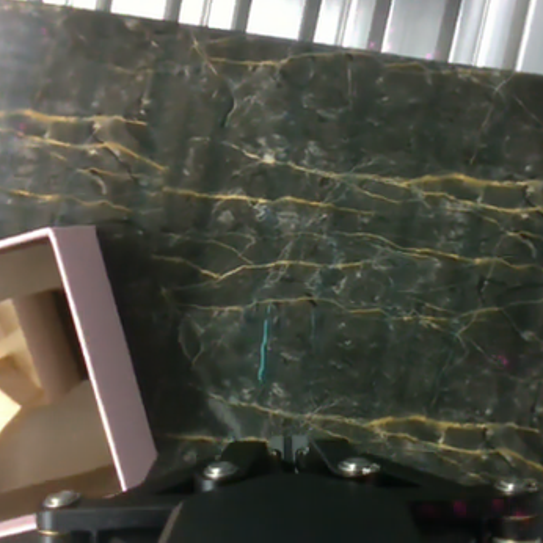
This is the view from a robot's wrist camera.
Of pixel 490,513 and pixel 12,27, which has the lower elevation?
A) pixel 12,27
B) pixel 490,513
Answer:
A
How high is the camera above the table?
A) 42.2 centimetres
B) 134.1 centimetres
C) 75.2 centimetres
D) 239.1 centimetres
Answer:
A
